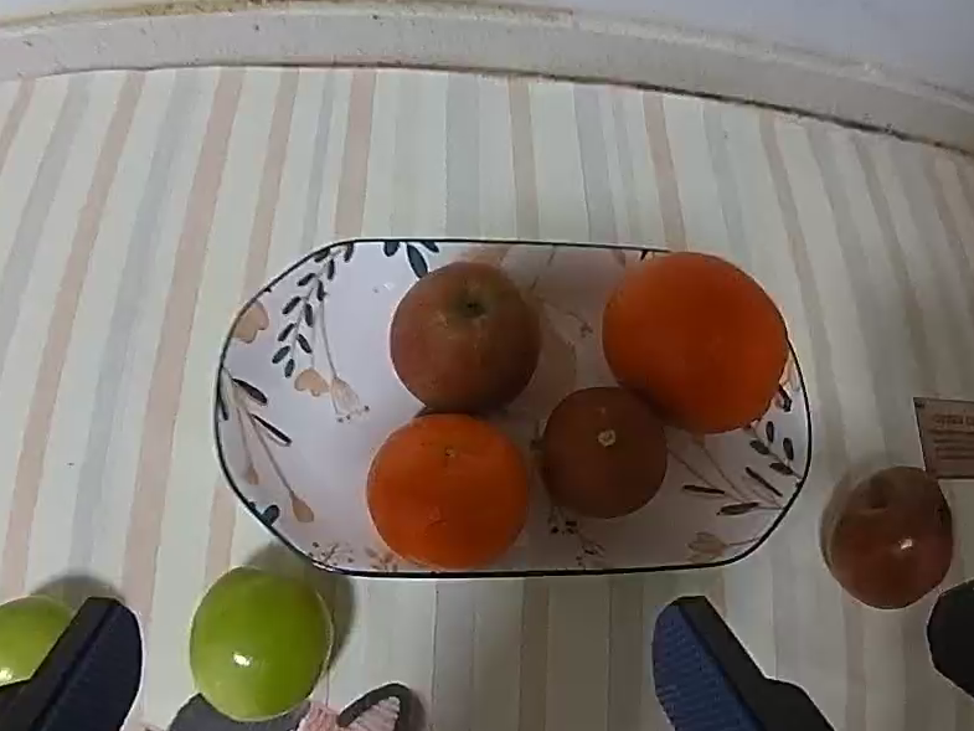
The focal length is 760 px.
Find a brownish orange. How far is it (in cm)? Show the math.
Pixel: (602, 451)
Opposite edges: (602, 386), (602, 518)
Span in the image = 518 − 386 = 132 px
Real span ≈ 5.4 cm
Depth = focal length × real span / span in the image = 760 × 5.4 / 132 = 31.1 cm
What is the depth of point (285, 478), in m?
0.329
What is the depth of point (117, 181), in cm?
40.8
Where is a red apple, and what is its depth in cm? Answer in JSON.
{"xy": [465, 336], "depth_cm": 30.0}
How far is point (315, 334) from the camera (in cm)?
36.1
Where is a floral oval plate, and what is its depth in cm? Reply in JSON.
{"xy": [264, 399], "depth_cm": 34.3}
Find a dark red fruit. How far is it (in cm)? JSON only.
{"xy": [887, 538], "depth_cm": 28.4}
